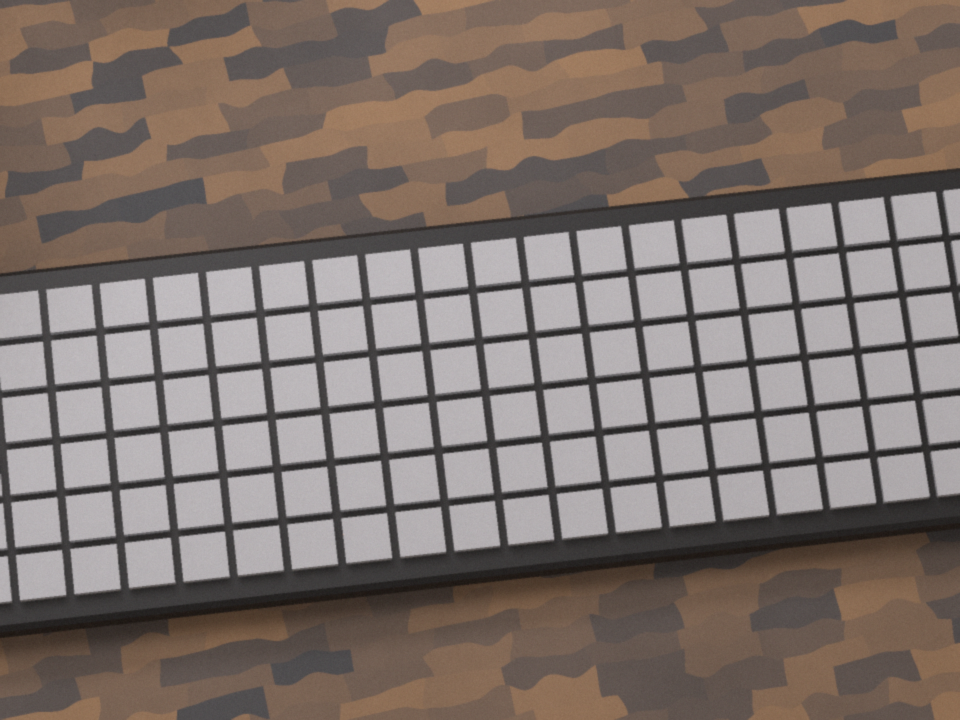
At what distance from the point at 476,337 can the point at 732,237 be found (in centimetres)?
9.9

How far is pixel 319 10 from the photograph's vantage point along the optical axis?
1.381 metres

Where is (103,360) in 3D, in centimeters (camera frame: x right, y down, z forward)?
(-13.3, 0.0, 133.0)

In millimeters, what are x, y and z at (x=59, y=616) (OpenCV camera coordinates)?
(-146, 89, 1305)

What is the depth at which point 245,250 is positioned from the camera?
1342mm

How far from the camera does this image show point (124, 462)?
4.321ft

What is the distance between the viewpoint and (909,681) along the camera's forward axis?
1.317m

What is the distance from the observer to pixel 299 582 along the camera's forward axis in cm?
131.0

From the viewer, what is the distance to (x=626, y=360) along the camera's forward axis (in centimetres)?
133.0

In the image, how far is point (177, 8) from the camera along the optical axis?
54.35 inches

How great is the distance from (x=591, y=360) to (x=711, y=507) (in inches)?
2.69

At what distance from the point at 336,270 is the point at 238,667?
0.477 ft

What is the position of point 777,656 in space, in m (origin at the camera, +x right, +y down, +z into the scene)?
(0.105, 0.104, 1.319)

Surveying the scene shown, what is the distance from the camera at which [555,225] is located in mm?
1346

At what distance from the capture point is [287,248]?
1.342m

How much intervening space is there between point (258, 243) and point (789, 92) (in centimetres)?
20.2

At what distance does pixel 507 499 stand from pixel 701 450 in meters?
0.071

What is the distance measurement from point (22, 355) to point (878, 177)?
0.313 metres
